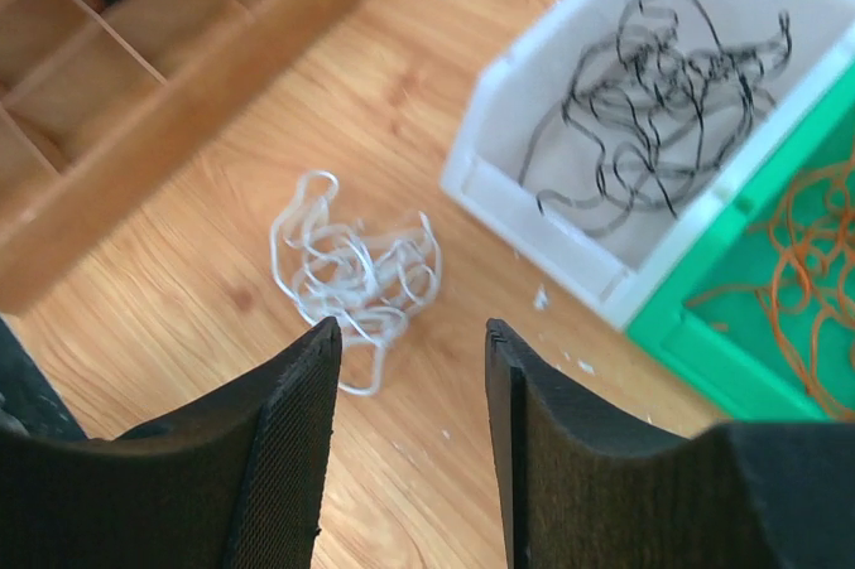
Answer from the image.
Starting from the middle of the photo, should the arm slide left or right to avoid the white bin near (613, 266)?
Answer:
left
Of the two upright gridlines in a rule-of-thirds overlay, which one, right or left, is closer to the white bin near (613, 266)?
Answer:
right
